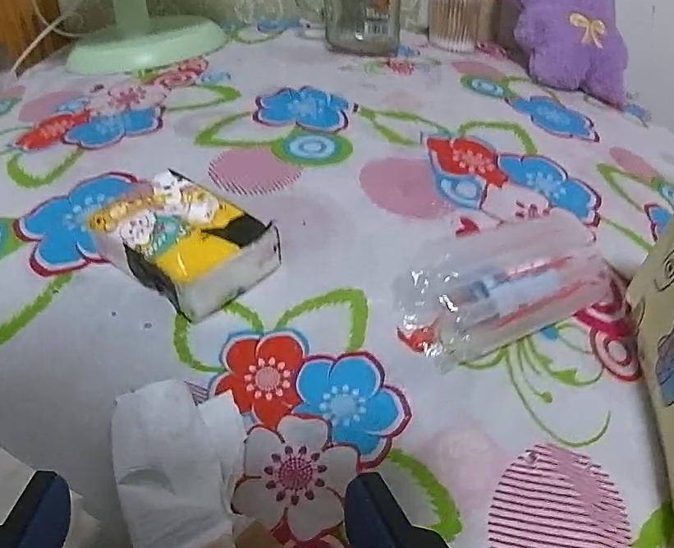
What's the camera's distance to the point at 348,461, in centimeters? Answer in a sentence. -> The point at 348,461 sits 15.1 centimeters from the camera.
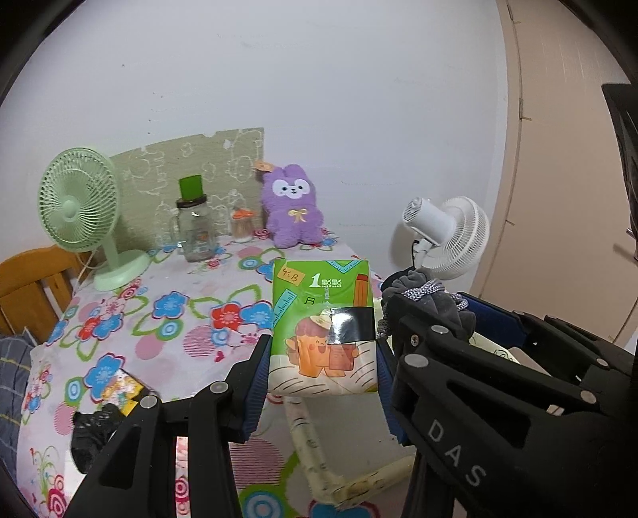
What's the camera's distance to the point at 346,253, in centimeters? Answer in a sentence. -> The point at 346,253 sits 54.7 centimeters from the camera.
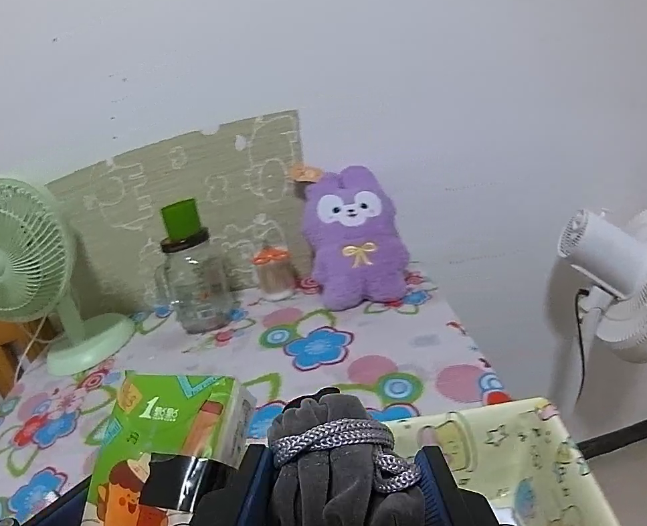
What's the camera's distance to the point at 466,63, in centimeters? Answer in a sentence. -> The point at 466,63 sits 60.7 centimeters from the camera.
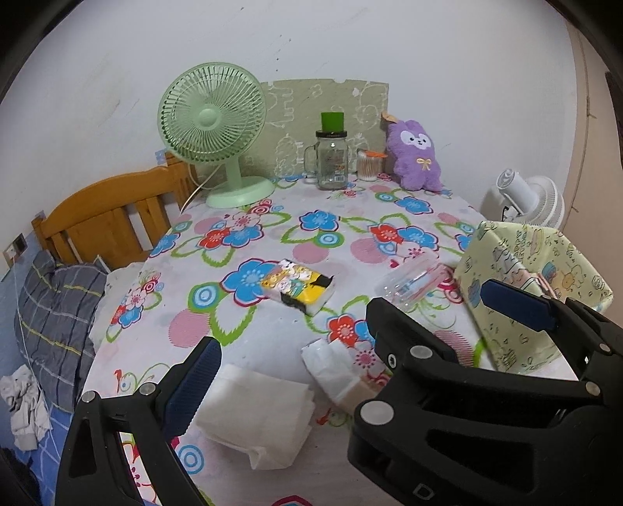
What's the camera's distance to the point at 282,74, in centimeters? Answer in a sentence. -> The point at 282,74 sits 45.9 centimeters from the camera.
